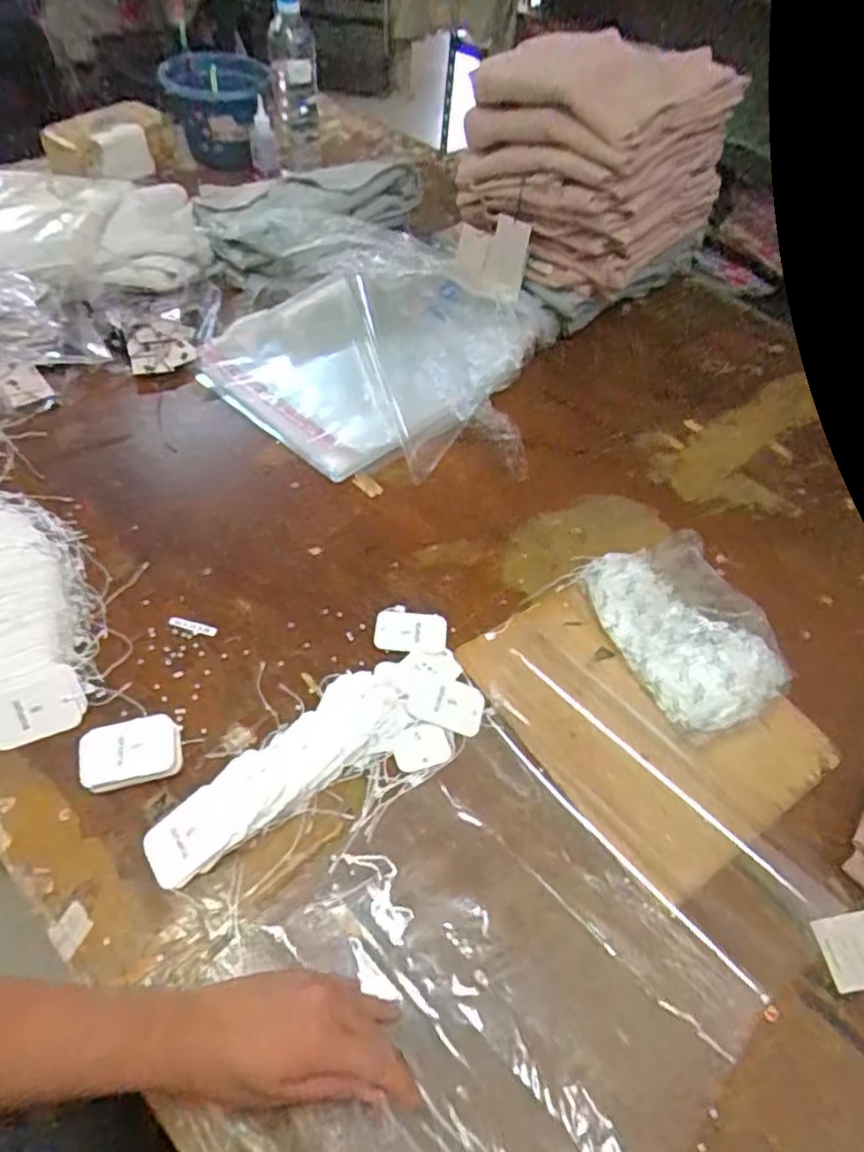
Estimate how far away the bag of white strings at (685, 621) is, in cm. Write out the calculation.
Edges: (611, 552), (732, 729)
Real size ≈ 20.3 cm
Apparent size = √((732 − 611)² + (729 − 552)²) = 214 px
Focal length ≈ 690 px
Distance = focal length × real size / apparent size = 690 × 20.3 / 214 = 65.5 cm
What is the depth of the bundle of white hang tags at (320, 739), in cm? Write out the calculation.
Edges: (162, 888), (446, 622)
Real size ≈ 33.3 cm
Apparent size = √((446 − 162)² + (888 − 622)²) = 389 px
Distance = focal length × real size / apparent size = 690 × 33.3 / 389 = 59.1 cm
